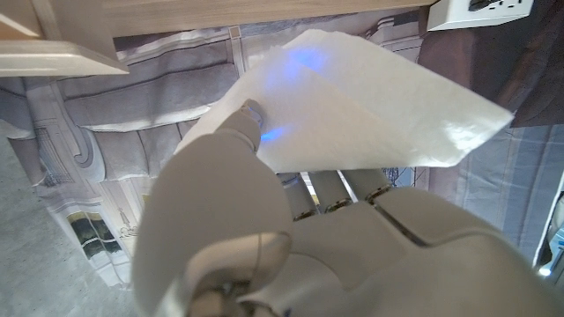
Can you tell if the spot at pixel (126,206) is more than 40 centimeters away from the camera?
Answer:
yes
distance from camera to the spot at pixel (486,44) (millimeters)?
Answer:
449 millimeters from the camera.
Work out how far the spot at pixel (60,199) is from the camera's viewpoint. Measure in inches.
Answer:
It's 29.2 inches away.
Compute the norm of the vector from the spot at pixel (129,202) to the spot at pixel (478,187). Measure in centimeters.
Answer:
The distance is about 114.2 centimeters.
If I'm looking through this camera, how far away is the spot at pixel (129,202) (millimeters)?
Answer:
About 738 millimeters.
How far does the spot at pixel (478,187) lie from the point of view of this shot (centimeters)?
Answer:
Maybe 54.9 centimeters.
